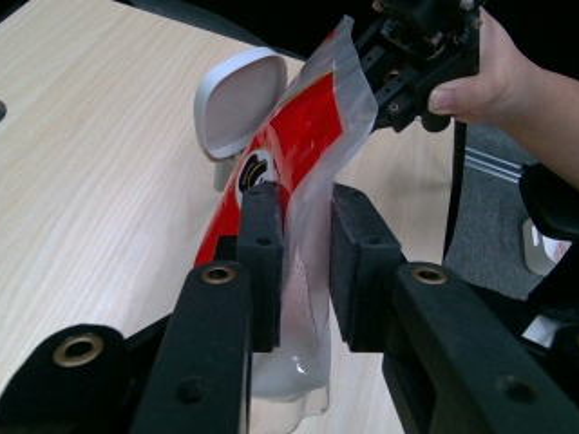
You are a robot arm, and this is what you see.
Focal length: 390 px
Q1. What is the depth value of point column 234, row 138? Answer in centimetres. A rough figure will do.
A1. 30 centimetres

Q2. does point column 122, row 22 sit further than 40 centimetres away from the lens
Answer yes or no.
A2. yes

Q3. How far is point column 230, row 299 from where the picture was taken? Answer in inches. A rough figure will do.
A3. 3 inches

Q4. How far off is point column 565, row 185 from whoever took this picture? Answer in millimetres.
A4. 399 millimetres

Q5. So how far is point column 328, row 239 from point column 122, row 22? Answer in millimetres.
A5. 554 millimetres

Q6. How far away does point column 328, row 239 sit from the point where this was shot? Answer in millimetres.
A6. 104 millimetres

